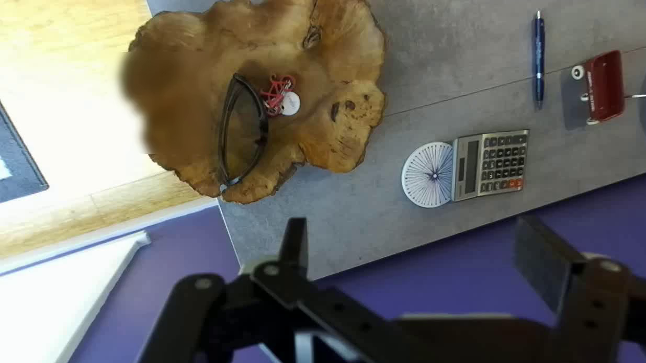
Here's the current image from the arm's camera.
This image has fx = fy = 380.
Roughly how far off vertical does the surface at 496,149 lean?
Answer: About 85 degrees
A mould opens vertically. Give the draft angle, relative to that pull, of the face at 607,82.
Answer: About 81 degrees
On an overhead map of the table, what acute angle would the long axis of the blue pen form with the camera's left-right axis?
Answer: About 80 degrees
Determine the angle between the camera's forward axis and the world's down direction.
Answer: About 19 degrees
